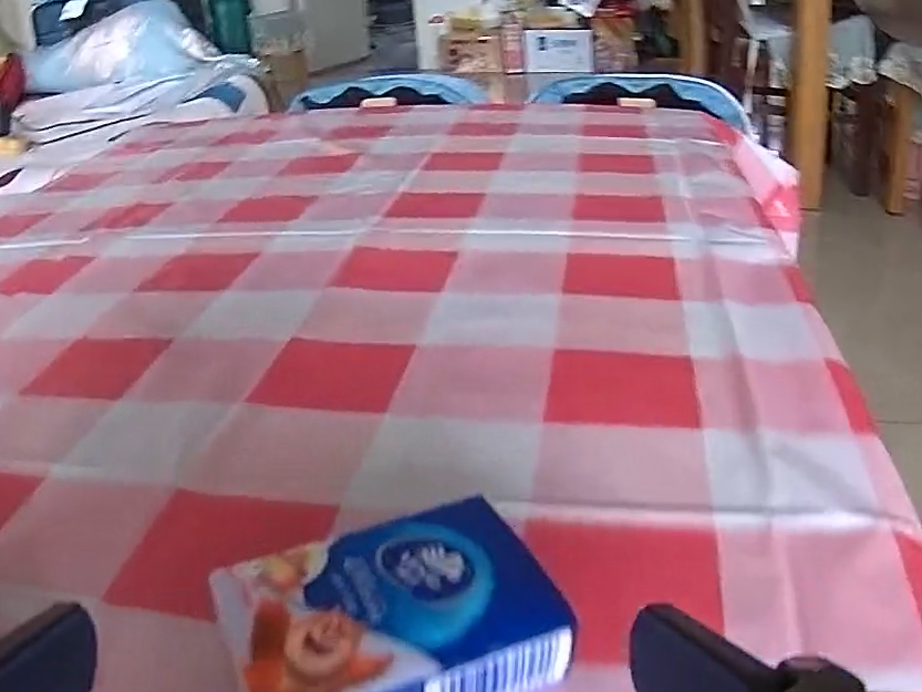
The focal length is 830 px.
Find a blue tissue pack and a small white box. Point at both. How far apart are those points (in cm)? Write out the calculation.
Blue tissue pack: pixel (369, 638), depth ≈ 16.5 cm
Small white box: pixel (547, 48), depth ≈ 347.4 cm
Gap in the image plane ≈ 192.7 cm
Depth gap = 347.4 − 16.5 = 330.9 cm
Distance = √(gap in the image plane² + depth gap²) = √(192.7² + 330.9²) = 382.9 cm
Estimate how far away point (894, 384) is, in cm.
104.9
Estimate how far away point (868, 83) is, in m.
1.587
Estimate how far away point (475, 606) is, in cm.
17.0
